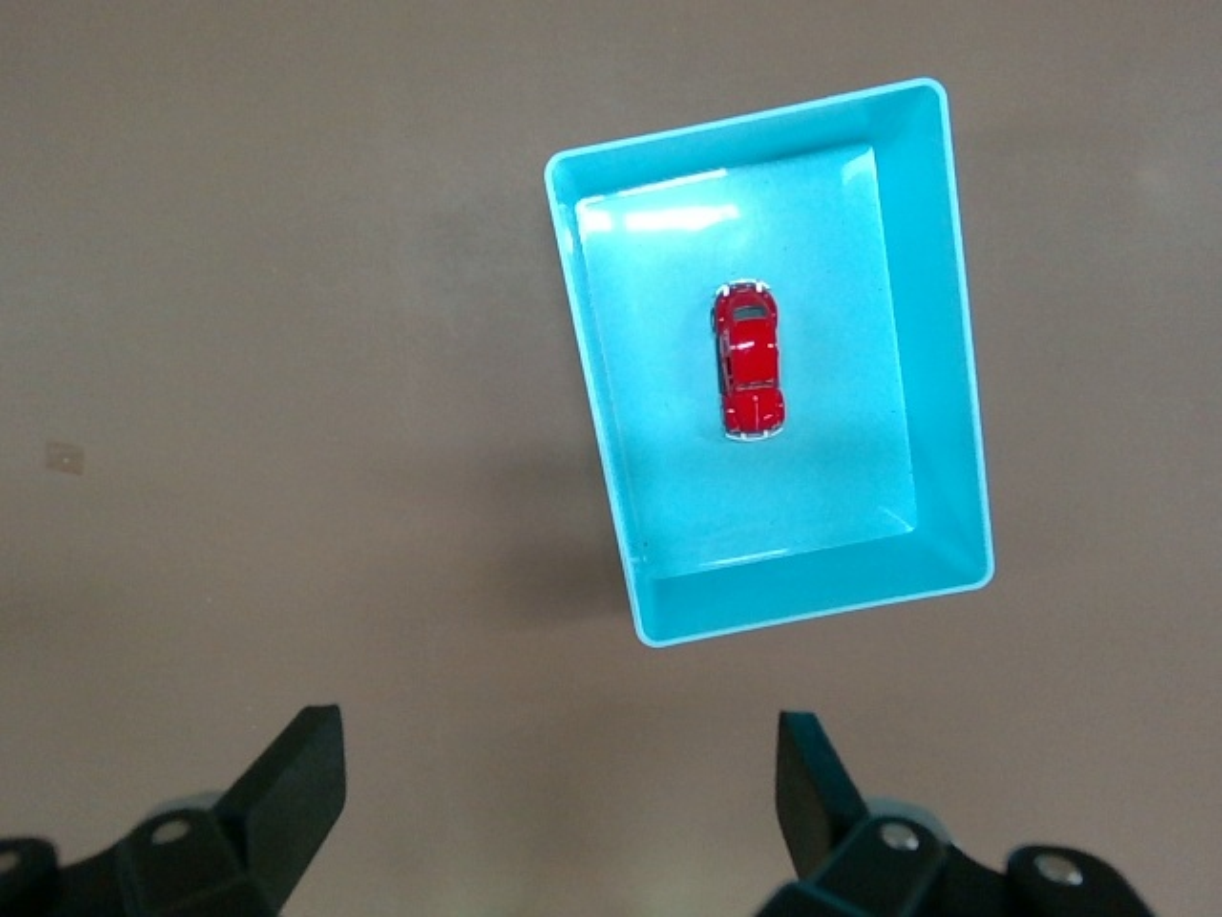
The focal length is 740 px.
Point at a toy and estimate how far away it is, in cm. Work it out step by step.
Position in the image: (749, 360)
Opposite edges: (742, 281), (755, 437)
Size in pixels = sqrt((755 - 742)**2 + (437 - 281)**2) = 157 px
Real size ~ 11.4 cm
Depth = focal length * real size / size in pixels = 740 * 11.4 / 157 = 53.7 cm
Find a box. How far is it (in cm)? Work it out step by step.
Position in the image: (948, 344)
Opposite edges: (741, 116), (833, 614)
Size in pixels = sqrt((833 - 741)**2 + (614 - 116)**2) = 506 px
Real size ~ 32.0 cm
Depth = focal length * real size / size in pixels = 740 * 32.0 / 506 = 46.8 cm
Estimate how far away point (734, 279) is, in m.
0.548
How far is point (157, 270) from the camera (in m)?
0.549
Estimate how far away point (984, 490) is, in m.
0.467
